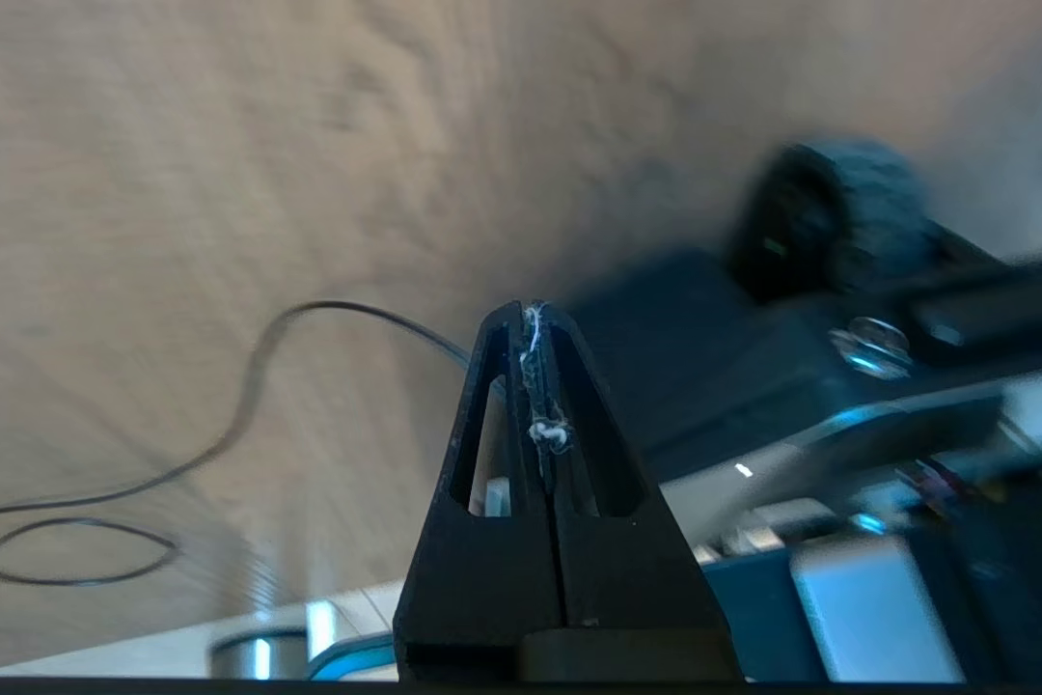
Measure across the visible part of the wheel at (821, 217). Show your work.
True size ≈ 14.3 cm
Opposite edges: (741, 227), (925, 206)
Size in pixels = √((925 − 741)² + (227 − 206)²) = 185 px
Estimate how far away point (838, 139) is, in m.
0.491
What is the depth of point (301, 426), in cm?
65.4
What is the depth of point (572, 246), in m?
0.527
